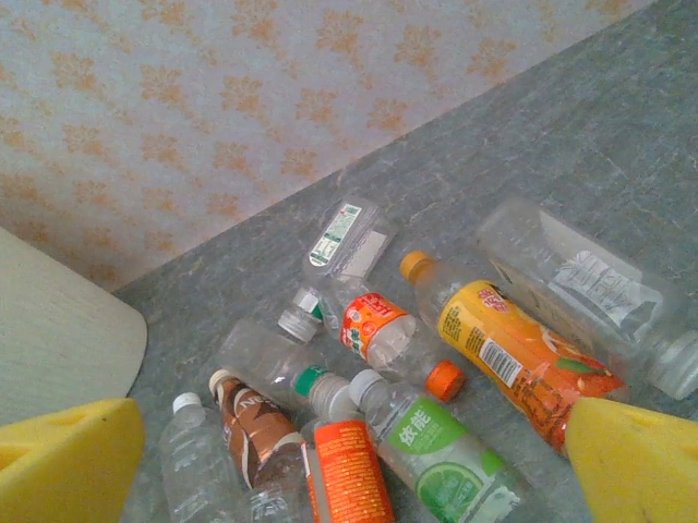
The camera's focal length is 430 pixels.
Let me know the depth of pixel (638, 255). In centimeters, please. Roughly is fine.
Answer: 34 centimeters
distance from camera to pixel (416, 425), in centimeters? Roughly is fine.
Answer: 30 centimeters
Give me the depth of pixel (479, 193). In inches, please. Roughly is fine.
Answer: 18 inches
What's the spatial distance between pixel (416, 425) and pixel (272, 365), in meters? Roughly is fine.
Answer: 0.16 meters
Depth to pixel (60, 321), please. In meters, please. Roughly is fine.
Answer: 0.52 meters
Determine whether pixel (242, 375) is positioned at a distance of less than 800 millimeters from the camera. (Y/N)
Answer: Y
